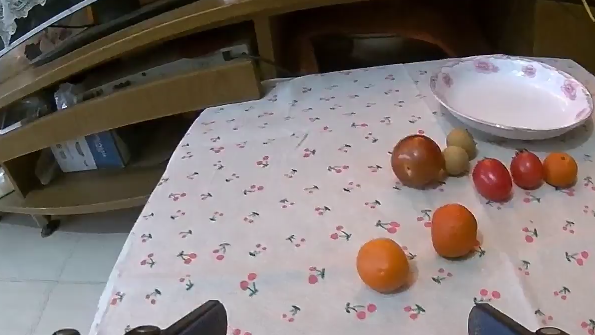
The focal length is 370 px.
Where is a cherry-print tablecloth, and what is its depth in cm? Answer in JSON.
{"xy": [271, 222], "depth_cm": 29.6}
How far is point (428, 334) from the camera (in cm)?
20.9
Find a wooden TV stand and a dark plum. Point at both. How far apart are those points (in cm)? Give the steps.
Wooden TV stand: pixel (296, 1), depth: about 41.6 cm
Dark plum: pixel (416, 161), depth: about 29.1 cm
Difference across the image: about 26.1 cm
Depth difference = 41.6 - 29.1 = 12.5 cm
Straight-line distance = sqrt(difference across the image^2 + depth difference^2) = sqrt(26.1^2 + 12.5^2) = 28.9 cm
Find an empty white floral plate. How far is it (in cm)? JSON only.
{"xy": [511, 102], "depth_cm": 38.2}
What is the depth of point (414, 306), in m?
0.225
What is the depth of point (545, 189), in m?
0.285
